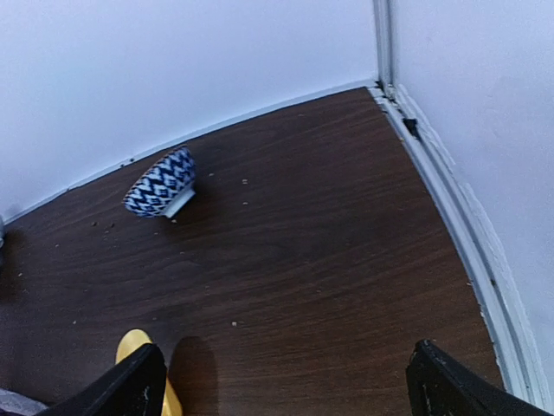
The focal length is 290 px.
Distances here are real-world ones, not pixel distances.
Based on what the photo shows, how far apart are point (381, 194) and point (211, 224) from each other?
0.701ft

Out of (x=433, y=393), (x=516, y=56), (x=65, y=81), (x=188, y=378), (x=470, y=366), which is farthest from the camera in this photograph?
(x=65, y=81)

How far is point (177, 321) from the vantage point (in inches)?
12.06

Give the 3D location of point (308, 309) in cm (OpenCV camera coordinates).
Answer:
(2.7, 10.4, 28.2)

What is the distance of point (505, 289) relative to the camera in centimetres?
23.5

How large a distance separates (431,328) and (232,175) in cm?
31.5

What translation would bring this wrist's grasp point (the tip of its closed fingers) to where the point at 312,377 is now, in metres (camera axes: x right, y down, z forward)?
(0.027, 0.106, 0.151)

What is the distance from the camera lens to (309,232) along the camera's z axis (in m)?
0.330

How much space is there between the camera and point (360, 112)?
41.8 cm

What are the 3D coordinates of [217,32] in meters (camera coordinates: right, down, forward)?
(-0.093, -0.253, 0.372)

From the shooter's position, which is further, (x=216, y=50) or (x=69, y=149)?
(x=69, y=149)

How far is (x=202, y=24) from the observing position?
0.358 metres

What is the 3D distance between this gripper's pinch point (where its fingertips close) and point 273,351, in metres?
0.196

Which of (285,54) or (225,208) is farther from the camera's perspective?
(285,54)

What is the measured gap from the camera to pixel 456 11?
216 mm

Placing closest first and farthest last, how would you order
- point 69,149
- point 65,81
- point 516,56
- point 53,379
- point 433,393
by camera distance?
point 433,393, point 516,56, point 53,379, point 65,81, point 69,149

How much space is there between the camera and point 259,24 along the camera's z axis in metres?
0.372

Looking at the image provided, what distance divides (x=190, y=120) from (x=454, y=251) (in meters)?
0.451

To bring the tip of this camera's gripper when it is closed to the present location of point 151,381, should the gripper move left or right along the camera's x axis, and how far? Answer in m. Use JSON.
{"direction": "left", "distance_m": 0.046}

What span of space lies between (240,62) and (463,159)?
349 millimetres

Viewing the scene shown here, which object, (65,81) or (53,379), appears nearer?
(53,379)

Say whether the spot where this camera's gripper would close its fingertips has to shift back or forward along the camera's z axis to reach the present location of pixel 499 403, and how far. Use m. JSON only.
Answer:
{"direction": "back", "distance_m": 0.046}

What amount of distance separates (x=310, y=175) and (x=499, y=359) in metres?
0.307

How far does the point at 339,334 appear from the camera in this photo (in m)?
0.260

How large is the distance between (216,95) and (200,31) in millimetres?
118

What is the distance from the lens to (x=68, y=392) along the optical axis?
276 mm

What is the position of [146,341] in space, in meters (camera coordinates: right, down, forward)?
(-0.132, 0.133, 0.246)
